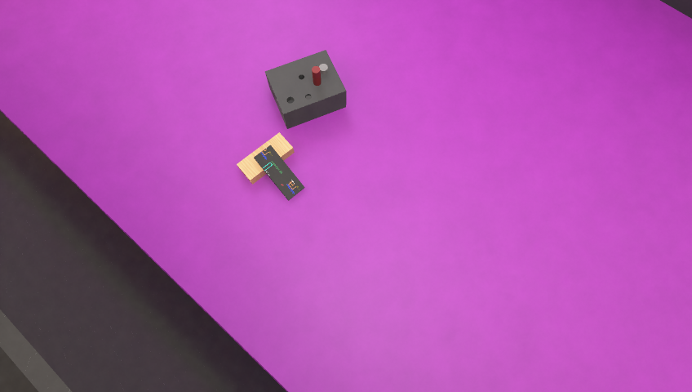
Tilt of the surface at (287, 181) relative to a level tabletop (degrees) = 18
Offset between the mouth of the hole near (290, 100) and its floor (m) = 0.011
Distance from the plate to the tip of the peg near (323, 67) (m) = 0.010
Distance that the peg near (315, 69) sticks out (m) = 0.042
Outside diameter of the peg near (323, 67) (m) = 0.017
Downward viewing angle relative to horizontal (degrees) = 71
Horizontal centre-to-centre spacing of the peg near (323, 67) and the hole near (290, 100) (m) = 0.092
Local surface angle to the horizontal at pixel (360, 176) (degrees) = 0
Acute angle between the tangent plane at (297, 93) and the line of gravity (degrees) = 89
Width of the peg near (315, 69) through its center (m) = 0.016
